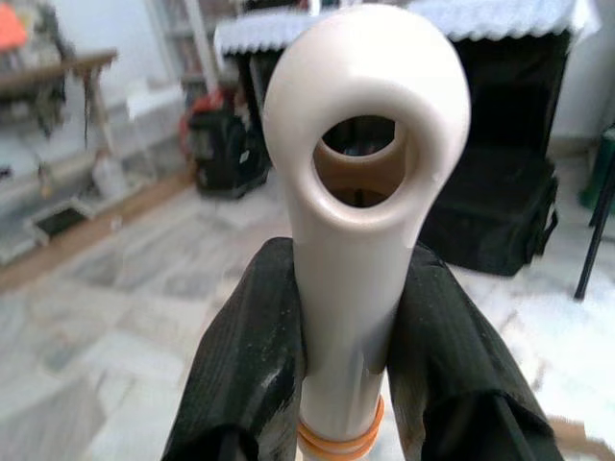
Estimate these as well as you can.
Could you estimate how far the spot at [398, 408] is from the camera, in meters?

0.073

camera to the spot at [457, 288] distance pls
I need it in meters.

0.076

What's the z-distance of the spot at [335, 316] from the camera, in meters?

0.068

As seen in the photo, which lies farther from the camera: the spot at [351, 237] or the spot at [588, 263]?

spot at [588, 263]

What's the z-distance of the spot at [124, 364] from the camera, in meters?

1.031

